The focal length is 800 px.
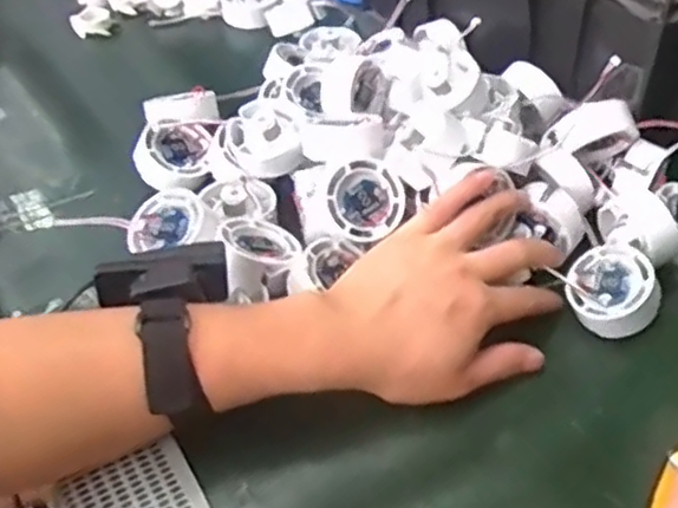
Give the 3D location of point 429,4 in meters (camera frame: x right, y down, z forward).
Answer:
(0.081, -0.223, 0.696)

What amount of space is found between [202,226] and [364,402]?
0.499 feet

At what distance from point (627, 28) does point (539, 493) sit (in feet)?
1.031

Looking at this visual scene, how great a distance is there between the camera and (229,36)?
2.555 feet

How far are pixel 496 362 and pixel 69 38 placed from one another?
1.815 feet

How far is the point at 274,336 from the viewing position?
1.390ft

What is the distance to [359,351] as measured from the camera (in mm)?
433

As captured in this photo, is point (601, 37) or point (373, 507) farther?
point (601, 37)

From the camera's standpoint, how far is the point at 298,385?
0.430 metres

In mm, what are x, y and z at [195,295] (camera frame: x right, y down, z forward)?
(-78, 23, 453)

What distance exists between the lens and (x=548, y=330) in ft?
1.647

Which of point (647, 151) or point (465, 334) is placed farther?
point (647, 151)

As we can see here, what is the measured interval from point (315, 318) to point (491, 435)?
12.3cm

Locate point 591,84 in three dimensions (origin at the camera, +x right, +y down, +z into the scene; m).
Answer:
(0.184, -0.123, 0.560)

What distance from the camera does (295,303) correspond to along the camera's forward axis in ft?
1.446

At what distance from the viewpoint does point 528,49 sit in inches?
23.54

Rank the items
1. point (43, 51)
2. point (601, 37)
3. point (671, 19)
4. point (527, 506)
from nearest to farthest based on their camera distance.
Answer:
point (527, 506) → point (671, 19) → point (601, 37) → point (43, 51)

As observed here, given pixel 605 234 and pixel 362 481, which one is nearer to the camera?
pixel 362 481

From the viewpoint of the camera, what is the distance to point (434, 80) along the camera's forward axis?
1.774 ft

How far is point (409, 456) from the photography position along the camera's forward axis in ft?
1.460

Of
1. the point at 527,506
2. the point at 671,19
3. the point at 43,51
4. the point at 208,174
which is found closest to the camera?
the point at 527,506

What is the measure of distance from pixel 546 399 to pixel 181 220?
0.261 metres

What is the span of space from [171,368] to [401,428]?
0.441 feet
